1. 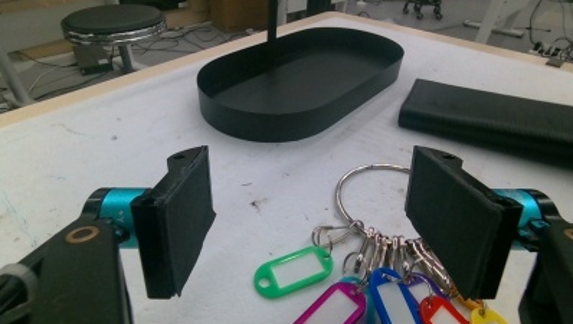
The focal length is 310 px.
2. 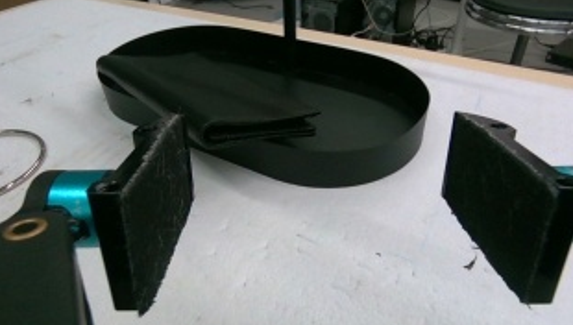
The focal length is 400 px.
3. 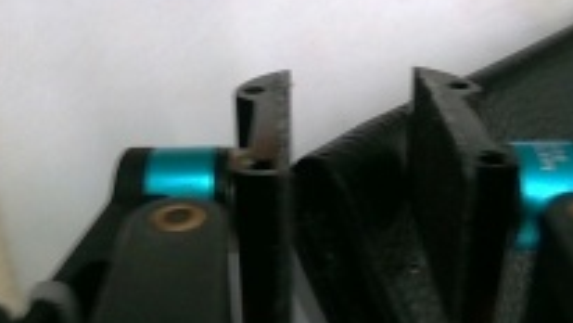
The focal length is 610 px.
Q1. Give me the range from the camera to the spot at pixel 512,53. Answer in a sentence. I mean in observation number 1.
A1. It's roughly 53.7 cm from the lens.

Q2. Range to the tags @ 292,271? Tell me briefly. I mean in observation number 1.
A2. Maybe 18.4 cm.

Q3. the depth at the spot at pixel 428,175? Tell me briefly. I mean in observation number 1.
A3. 9.9 cm or so.

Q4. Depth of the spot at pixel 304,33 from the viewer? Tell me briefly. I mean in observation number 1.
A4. 45.8 cm.

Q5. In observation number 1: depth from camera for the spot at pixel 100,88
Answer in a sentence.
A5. That's 36.6 cm.

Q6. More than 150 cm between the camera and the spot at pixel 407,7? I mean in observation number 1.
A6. Yes.

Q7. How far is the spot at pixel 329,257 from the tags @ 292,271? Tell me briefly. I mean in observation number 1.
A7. About 2.4 cm.

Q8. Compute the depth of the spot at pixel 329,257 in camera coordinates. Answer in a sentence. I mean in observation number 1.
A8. It's about 19.1 cm away.

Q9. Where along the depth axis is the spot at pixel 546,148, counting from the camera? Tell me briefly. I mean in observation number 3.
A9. About 8.7 cm.

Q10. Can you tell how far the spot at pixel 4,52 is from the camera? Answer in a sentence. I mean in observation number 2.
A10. The spot at pixel 4,52 sits about 47.5 cm away.

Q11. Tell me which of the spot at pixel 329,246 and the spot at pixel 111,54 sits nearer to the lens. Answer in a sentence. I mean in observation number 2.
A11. It looks like the spot at pixel 329,246 is nearer.

